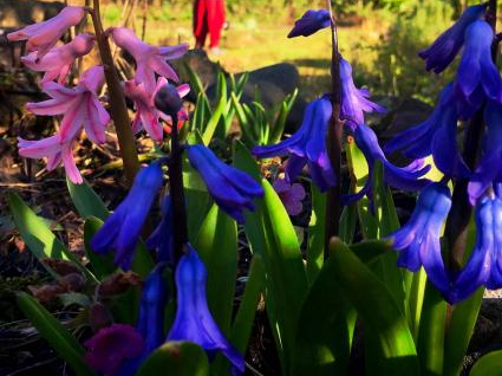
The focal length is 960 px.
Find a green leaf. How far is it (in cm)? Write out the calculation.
Pixel: (274, 257)
Edge pixels: (241, 143), (284, 373)
Span in the image = √((284 − 241)² + (373 − 143)²) = 234 px
Physical span ≈ 14.1 cm
Distance from the camera = focal length × physical span / span in the image = 960 × 14.1 / 234 = 57.8 cm
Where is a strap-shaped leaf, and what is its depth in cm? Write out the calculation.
Pixel: (219, 263)
Edge pixels: (215, 205), (225, 332)
Span in the image = √((225 − 215)² + (332 − 205)²) = 127 px
Physical span ≈ 7.4 cm
Distance from the camera = focal length × physical span / span in the image = 960 × 7.4 / 127 = 55.9 cm
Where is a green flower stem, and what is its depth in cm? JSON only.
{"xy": [116, 96], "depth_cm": 56.7}
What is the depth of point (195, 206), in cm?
59.0
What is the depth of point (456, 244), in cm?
52.5
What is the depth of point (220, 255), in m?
0.551
